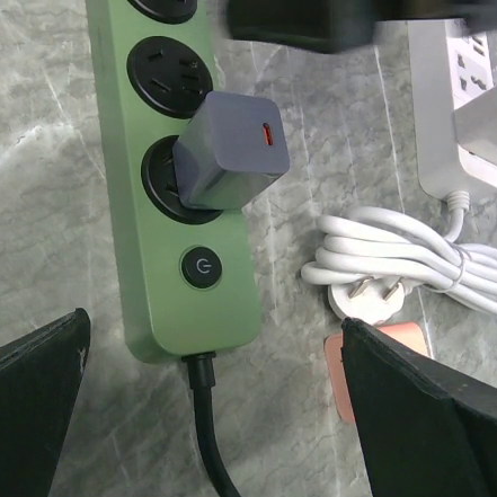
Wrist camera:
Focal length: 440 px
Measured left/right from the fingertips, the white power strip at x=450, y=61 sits 149 millimeters right.
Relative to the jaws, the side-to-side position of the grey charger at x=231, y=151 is 5 millimeters right.
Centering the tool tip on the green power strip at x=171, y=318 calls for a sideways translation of 15 millimeters left.
